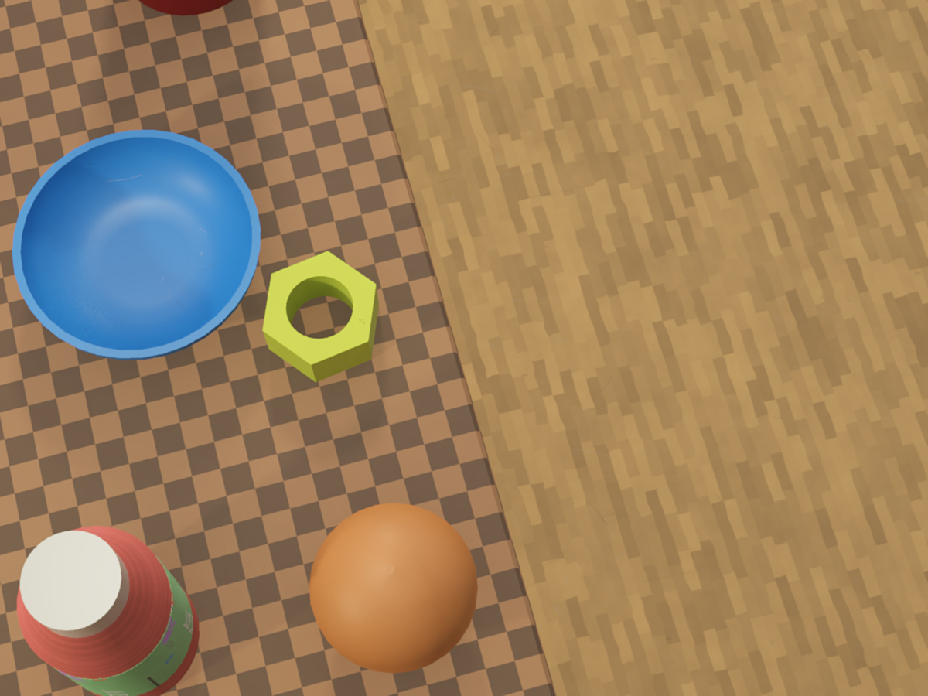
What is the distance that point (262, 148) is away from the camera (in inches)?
25.69

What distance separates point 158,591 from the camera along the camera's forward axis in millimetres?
524

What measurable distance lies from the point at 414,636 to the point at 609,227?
857mm

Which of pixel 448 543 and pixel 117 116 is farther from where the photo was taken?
pixel 117 116

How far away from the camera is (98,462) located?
0.610 meters

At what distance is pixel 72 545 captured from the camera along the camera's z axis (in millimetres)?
502

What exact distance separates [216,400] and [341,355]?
0.169 feet

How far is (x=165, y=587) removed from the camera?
0.528 m

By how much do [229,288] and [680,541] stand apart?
723 mm

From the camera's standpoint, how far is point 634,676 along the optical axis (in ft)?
4.082

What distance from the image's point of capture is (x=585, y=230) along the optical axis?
53.74 inches

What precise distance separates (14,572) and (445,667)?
0.157 metres

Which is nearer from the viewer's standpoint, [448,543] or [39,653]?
[39,653]

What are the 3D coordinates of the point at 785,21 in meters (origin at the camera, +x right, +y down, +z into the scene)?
(0.274, -0.279, 1.429)

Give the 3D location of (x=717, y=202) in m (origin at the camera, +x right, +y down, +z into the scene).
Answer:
(0.207, -0.119, 1.373)

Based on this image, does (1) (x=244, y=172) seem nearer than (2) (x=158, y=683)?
No

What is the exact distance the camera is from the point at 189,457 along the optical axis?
61.1 cm
